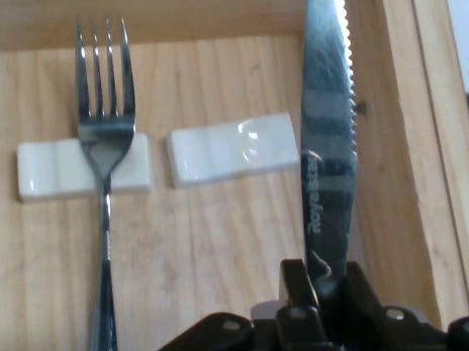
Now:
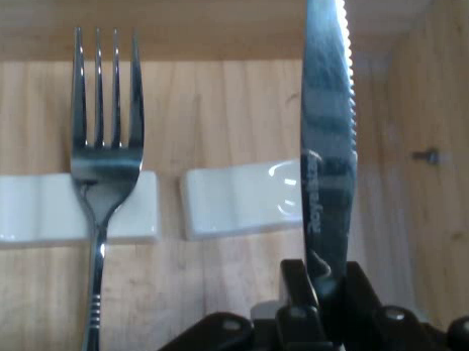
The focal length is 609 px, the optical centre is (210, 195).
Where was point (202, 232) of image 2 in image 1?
[186, 181]
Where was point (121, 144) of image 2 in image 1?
[117, 113]
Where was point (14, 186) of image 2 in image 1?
[35, 150]
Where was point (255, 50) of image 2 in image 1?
[222, 30]
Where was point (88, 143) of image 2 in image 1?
[91, 113]
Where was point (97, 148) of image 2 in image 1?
[98, 117]
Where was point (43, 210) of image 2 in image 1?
[59, 169]
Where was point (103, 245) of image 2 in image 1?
[108, 196]
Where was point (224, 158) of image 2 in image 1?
[202, 121]
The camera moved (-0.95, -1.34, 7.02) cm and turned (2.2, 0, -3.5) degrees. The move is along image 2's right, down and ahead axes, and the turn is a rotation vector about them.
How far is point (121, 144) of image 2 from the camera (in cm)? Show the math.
Match in image 1: (117, 113)
Lens distortion: small
Corrected for the turn = (117, 113) rotated by (-2.2, 0, 3.5) degrees = (122, 131)
Parallax in y = 131 − 144 = -13 px
Pixels from centre = 131 − 195 = -64 px
Depth = (focal length × move down − pixels from centre × move ahead) ÷ parallax = (609 × (-1.34) − (-64) × 7.02) ÷ (-13) = (-816.06 − (-449.28)) ÷ (-13) = -366.78 ÷ (-13) = 28.2 cm
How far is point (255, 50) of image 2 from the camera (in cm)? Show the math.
Match in image 1: (222, 30)
Lens distortion: small
Corrected for the turn = (222, 30) rotated by (-2.2, 0, 3.5) degrees = (231, 56)
Parallax in x = 231 − 255 = -24 px
Pixels from centre = 231 − 210 = 21 px
Depth = (focal length × move right − pixels from centre × move ahead) ÷ parallax = (609 × (-0.95) − 21 × 7.02) ÷ (-24) = (-578.55 − 147.42) ÷ (-24) = -725.97 ÷ (-24) = 30.2 cm
